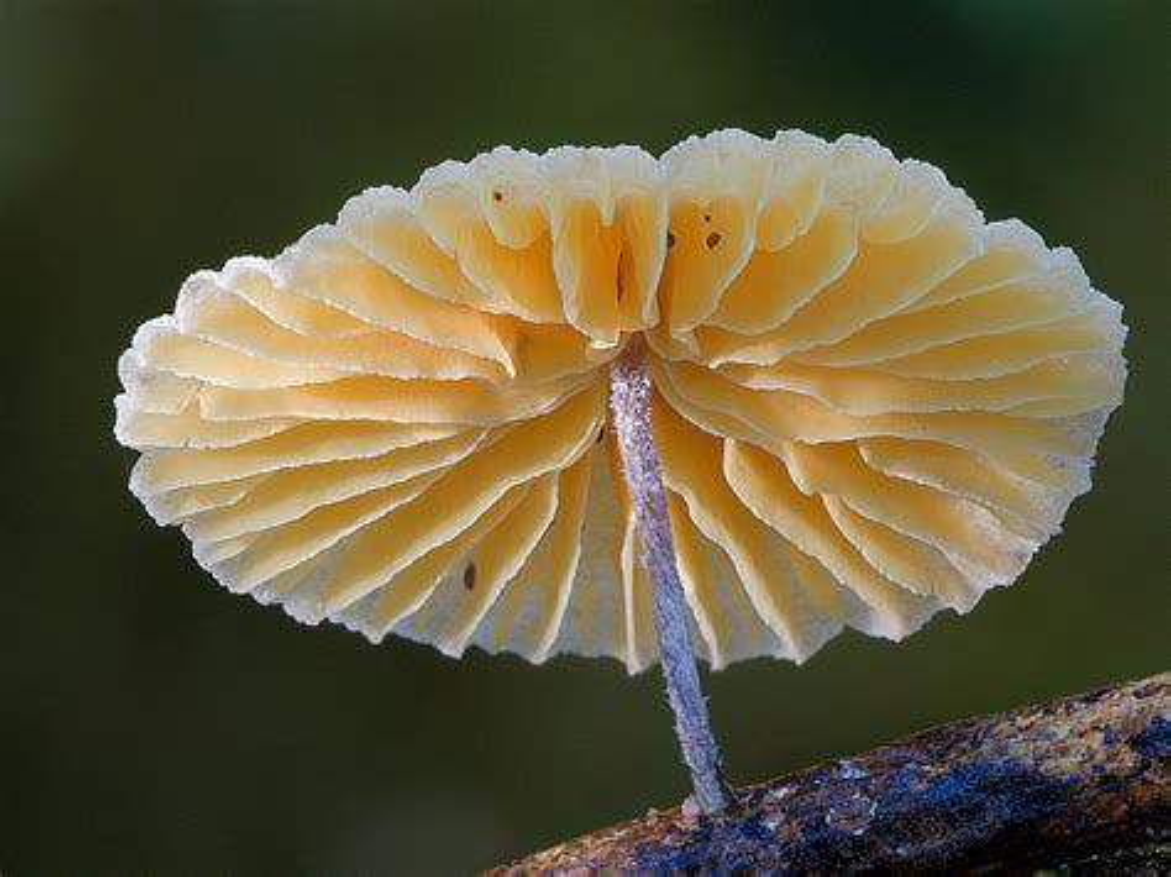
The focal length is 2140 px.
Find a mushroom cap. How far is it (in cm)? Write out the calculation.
Position in the image: (762, 376)
Endpoints: (117, 428), (1117, 376)
Apparent size = √((1117 − 117)² + (428 − 376)²) = 1001 px
True size ≈ 1.5 cm
Distance = focal length × true size / apparent size = 2140 × 1.5 / 1001 = 3.2 cm
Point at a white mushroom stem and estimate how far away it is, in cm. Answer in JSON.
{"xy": [665, 576], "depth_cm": 3.2}
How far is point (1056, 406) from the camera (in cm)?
3.2
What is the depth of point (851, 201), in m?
0.029
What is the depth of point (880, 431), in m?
0.032
